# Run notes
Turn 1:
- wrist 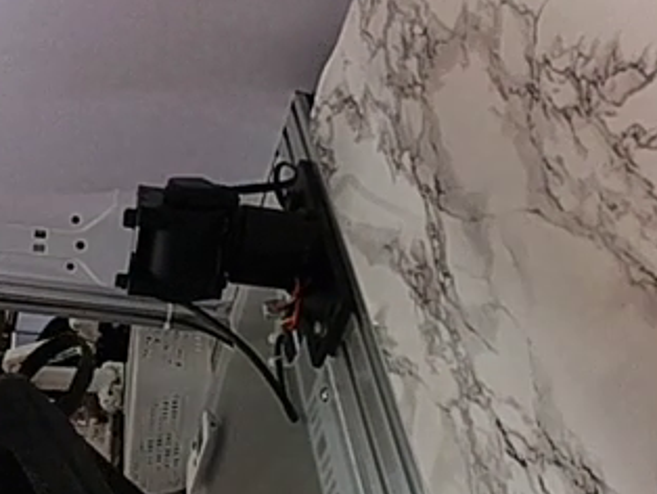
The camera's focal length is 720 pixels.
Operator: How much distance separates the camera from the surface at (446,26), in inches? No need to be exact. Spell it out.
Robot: sixteen inches
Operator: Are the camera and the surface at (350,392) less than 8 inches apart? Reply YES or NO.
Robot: NO
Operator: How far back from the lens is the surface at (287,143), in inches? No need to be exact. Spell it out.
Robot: twenty-nine inches
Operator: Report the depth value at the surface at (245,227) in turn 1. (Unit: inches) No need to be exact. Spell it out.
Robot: twenty-one inches
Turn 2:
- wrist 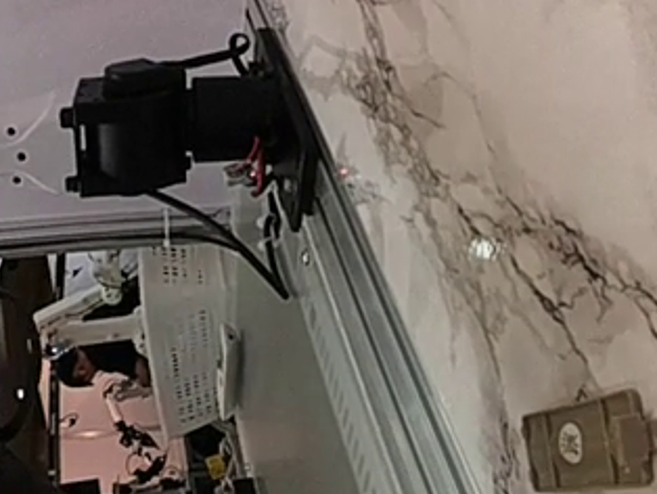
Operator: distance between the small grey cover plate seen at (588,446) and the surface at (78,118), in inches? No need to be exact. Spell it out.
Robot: fifteen inches
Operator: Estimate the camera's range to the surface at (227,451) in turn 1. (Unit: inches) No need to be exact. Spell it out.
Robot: thirty-one inches
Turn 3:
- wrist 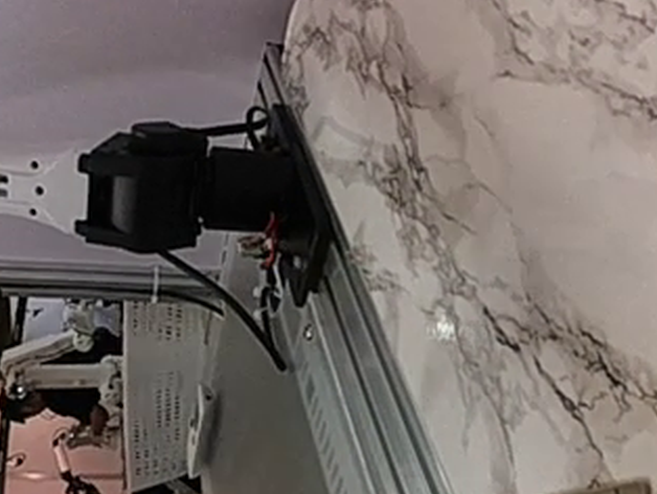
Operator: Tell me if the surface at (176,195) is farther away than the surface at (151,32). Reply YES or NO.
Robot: NO
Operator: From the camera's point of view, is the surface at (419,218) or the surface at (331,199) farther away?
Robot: the surface at (331,199)
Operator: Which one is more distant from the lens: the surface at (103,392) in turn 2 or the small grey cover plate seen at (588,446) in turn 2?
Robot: the surface at (103,392) in turn 2
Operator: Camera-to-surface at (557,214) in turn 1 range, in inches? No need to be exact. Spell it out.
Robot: eleven inches
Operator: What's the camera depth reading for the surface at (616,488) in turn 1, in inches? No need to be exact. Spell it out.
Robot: nine inches
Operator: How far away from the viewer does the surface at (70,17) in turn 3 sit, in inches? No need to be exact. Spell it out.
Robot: twenty-five inches
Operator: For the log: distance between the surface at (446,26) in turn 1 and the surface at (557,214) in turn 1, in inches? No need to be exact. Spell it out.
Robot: seven inches
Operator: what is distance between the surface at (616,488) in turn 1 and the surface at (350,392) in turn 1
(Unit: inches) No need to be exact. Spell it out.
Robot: ten inches
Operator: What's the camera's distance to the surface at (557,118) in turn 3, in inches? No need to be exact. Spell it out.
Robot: nine inches
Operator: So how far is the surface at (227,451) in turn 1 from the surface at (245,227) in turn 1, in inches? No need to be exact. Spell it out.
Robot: fourteen inches
